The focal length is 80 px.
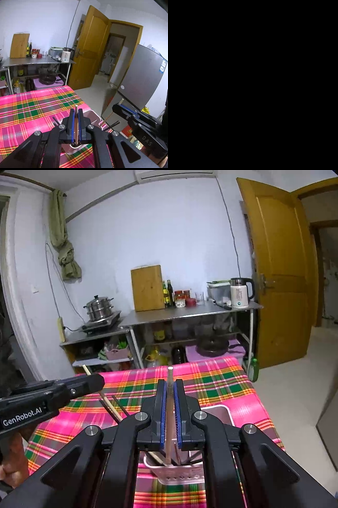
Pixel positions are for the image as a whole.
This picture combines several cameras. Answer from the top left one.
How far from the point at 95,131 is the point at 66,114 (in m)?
0.382

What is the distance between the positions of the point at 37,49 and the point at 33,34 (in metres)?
0.304

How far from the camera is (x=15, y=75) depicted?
0.983 m

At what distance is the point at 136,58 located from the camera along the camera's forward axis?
0.850 metres

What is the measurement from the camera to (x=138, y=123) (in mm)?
87

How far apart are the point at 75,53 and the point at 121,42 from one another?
2.414m

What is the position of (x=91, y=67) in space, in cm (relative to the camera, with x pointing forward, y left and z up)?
(190.3, -17.4, 39.1)

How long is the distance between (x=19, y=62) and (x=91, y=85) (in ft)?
6.554

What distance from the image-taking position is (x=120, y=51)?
2.546m

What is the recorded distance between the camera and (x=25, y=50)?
0.991 metres

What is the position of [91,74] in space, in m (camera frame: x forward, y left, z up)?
(2.067, -0.209, 0.255)

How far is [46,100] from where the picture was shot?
0.456 meters

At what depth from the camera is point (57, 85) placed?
1342 millimetres

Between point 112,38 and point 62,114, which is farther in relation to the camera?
point 112,38

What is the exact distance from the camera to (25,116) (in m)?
0.296

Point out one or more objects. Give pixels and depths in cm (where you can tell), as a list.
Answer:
- yellow door [91,51]: 161.1 cm
- pink plaid cloth [13,116]: 25.9 cm
- upright wooden chopstick [76,129]
- grey fridge [142,79]: 82.5 cm
- pink utensil holder [95,114]: 29.8 cm

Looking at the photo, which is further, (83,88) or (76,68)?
(83,88)

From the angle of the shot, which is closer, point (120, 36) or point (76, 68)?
point (76, 68)
